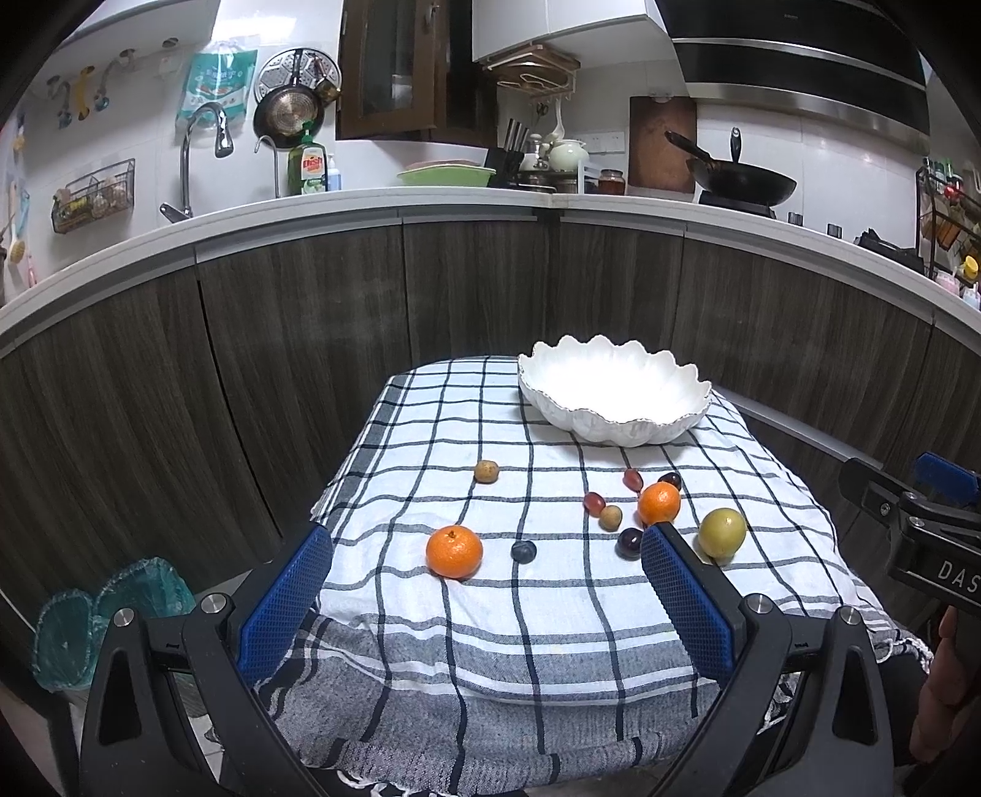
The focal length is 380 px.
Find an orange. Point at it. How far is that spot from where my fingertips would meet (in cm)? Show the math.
Where the fingertips would meet: at (484, 515), depth ≈ 13.1 cm
Orange: at (454, 552), depth ≈ 28.9 cm
Forward = object depth − fingertip depth = 28.9 − 13.1 = 15.8 cm
Right of the fingertips ≈ -2.5 cm
Down from the fingertips ≈ 7.3 cm
Straight-line distance = √(forward² + right² + down²) = √(15.8² + (-2.5)² + 7.3²) = 17.6 cm
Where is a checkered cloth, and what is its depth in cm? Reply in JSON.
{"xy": [553, 668], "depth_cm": 22.2}
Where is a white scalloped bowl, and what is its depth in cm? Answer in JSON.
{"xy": [628, 396], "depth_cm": 57.9}
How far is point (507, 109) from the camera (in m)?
1.248
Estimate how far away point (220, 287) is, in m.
0.480
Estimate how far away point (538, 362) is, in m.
0.582
